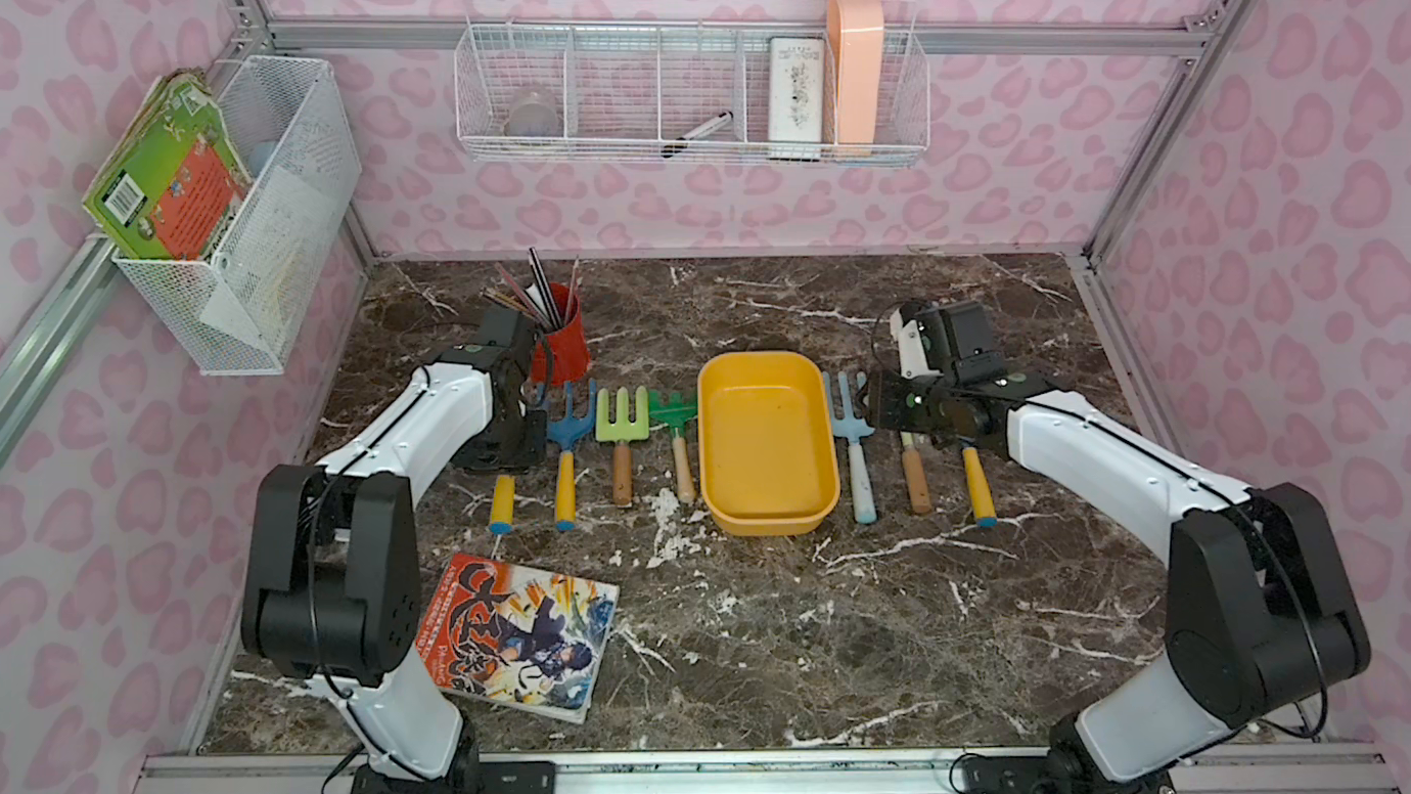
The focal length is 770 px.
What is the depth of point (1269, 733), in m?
0.79
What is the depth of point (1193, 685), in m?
0.49
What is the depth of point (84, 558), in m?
0.71
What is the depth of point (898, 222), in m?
1.24
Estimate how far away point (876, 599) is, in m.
0.88
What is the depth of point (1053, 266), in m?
1.22
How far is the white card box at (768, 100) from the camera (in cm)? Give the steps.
True size ≈ 14.9 cm
Edge pixels: (768, 160), (769, 39)
Size in the image = sqrt((769 - 768)^2 + (160 - 39)^2) = 121 px
Distance from the camera = focal length * true size / size in the image = 770 * 14.9 / 121 = 94.8 cm
